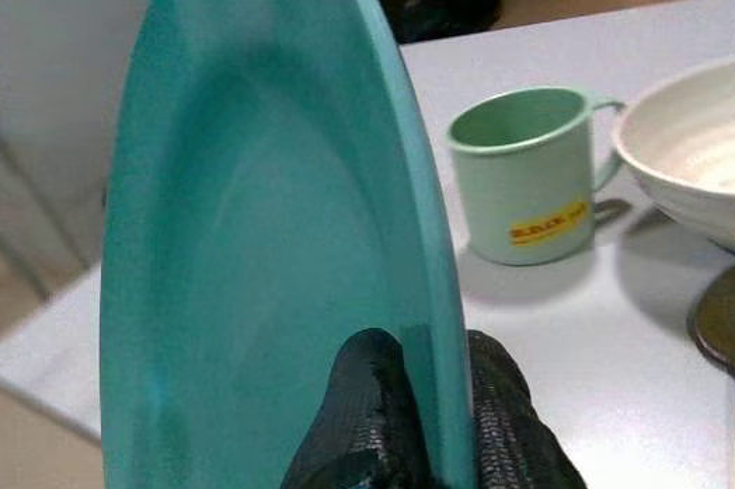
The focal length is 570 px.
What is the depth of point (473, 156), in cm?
33.4
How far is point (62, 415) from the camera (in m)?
0.389
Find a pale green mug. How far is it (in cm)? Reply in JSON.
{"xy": [521, 145], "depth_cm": 31.8}
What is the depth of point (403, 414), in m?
0.070
